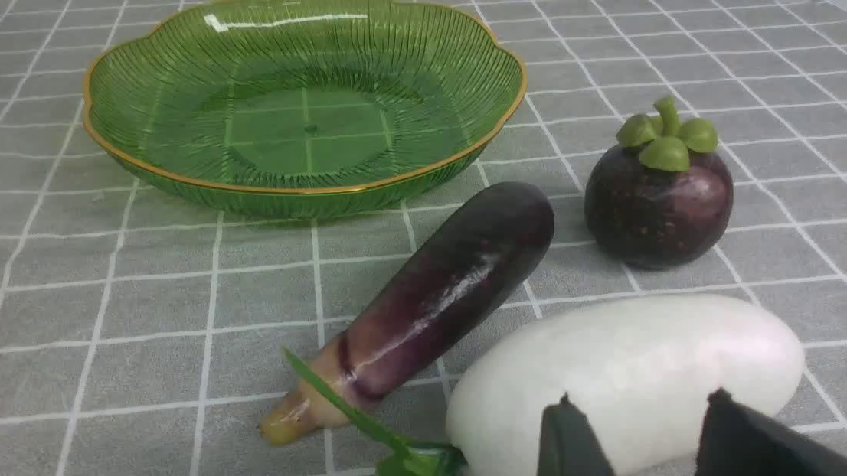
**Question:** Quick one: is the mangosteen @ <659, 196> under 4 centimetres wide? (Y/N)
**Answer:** N

